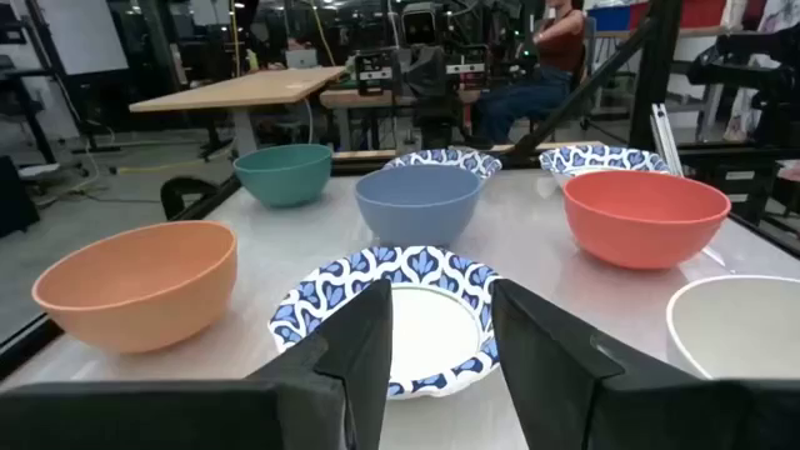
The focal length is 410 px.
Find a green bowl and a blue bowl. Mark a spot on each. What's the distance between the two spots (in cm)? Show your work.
Green bowl: pixel (281, 173), depth ≈ 57.3 cm
Blue bowl: pixel (438, 188), depth ≈ 51.7 cm
Difference across the image ≈ 21.8 cm
Depth difference = 57.3 − 51.7 = 5.6 cm
Straight-line distance = √(difference across the image² + depth difference²) = √(21.8² + 5.6²) = 22.5 cm
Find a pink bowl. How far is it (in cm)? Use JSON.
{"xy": [101, 295], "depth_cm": 35.8}
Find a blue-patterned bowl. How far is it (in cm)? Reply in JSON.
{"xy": [445, 280], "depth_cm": 38.0}
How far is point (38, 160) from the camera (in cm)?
350.6
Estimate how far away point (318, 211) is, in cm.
62.7
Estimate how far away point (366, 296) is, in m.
0.09
